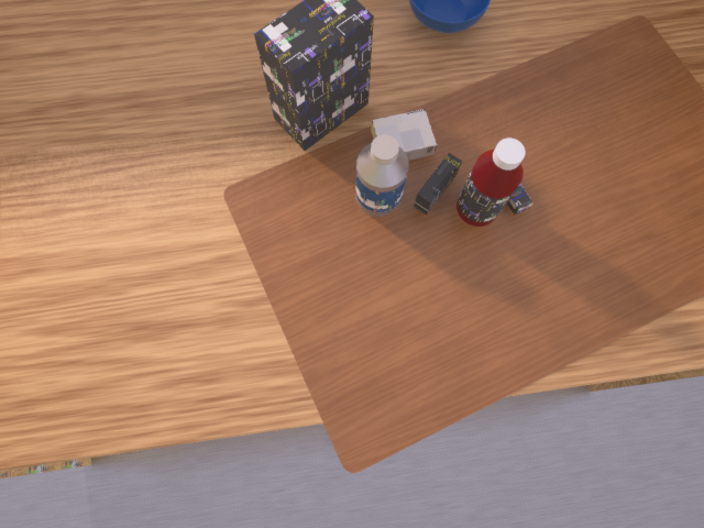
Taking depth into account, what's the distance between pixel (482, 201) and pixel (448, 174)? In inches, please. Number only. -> 2.6
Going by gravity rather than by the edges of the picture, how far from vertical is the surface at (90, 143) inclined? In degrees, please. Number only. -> 90
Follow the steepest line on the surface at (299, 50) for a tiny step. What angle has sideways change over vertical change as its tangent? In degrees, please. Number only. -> 90
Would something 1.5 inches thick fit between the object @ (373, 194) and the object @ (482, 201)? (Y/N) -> Y
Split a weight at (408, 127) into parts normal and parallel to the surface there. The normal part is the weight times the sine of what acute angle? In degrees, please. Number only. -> 90
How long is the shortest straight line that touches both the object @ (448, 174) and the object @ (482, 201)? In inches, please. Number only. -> 0.8
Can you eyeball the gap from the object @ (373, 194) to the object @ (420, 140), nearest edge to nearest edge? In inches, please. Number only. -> 0.5
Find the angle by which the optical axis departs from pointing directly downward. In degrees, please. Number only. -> 17
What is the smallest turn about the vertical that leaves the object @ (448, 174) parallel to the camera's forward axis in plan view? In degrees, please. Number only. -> 35
